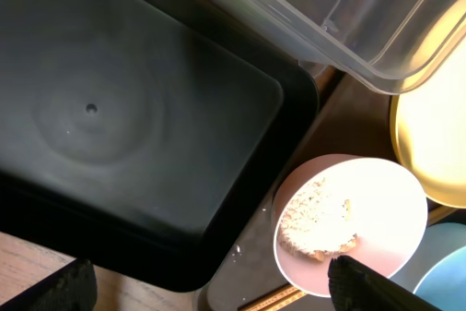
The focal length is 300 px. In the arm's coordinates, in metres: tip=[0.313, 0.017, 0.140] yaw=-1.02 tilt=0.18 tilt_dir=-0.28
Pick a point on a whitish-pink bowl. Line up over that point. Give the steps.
Whitish-pink bowl: at (383, 188)
Spot straight below the gripper: (184, 147)
Gap right in the image ≈ 0.158 m
Gap up in the image ≈ -0.031 m
Image right, in the arm's axes = (cos(yaw), sin(yaw)) = (cos(-1.02), sin(-1.02)) = (0.523, -0.852)
Image up, in the arm's axes = (-sin(yaw), cos(yaw)) = (0.852, 0.523)
Move = gap right × image right + gap up × image up = 0.158 × (0.523, -0.852) + (-0.031) × (0.852, 0.523) = (0.056, -0.151) m
Target = tip + move = (0.313, 0.017) + (0.056, -0.151) = (0.369, -0.134) m
Length of the move = √(0.056² + (-0.151)²) = 0.161 m
Lined up already (within 0.02 m)? 0.161 ≥ 0.02, so no
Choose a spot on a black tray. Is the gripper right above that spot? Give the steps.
Black tray: at (135, 195)
Spot straight below the gripper: (184, 147)
Gap right in the image ≈ -0.041 m
Gap up in the image ≈ -0.040 m
Image right, in the arm's axes = (cos(yaw), sin(yaw)) = (cos(-1.02), sin(-1.02)) = (0.523, -0.852)
Image up, in the arm's axes = (-sin(yaw), cos(yaw)) = (0.852, 0.523)
Move = gap right × image right + gap up × image up = -0.041 × (0.523, -0.852) + (-0.040) × (0.852, 0.523) = (-0.056, 0.014) m
Target = tip + move = (0.313, 0.017) + (-0.056, 0.014) = (0.257, 0.031) m
Length of the move = √((-0.056)² + 0.014²) = 0.058 m
Lined up (within 0.02 m)? 0.058 ≥ 0.02, so no
